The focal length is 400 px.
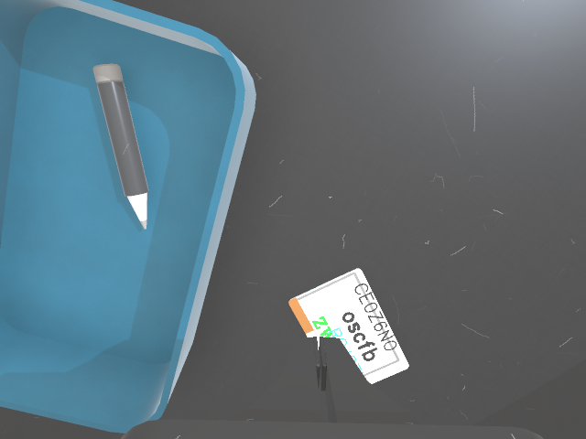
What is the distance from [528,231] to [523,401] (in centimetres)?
13.1

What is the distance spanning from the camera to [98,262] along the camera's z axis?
0.259 meters

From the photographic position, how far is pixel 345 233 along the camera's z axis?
25.9 centimetres

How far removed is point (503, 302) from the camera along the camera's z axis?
273 mm

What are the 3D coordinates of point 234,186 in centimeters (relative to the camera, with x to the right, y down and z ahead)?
(-3.6, -2.1, 25.0)

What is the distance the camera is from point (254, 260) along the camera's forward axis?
0.863 feet

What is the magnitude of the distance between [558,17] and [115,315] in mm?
325

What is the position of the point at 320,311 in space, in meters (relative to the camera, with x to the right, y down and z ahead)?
(0.019, 0.063, 0.272)

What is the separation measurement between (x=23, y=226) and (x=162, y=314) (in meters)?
0.103

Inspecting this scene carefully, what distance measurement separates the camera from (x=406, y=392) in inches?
11.47

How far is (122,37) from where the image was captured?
0.224 m

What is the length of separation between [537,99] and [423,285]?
0.436 ft

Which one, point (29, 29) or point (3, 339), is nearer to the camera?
point (29, 29)

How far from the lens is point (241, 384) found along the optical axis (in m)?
0.288

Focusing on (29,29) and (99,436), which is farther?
(99,436)

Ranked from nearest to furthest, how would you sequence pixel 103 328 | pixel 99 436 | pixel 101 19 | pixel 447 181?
pixel 101 19 → pixel 447 181 → pixel 103 328 → pixel 99 436

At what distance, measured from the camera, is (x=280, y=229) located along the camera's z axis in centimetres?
25.7

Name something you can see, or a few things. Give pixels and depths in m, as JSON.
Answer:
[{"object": "card", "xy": [352, 322], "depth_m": 0.275}, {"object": "marker", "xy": [123, 136], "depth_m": 0.225}, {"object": "bin", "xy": [79, 219], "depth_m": 0.252}]
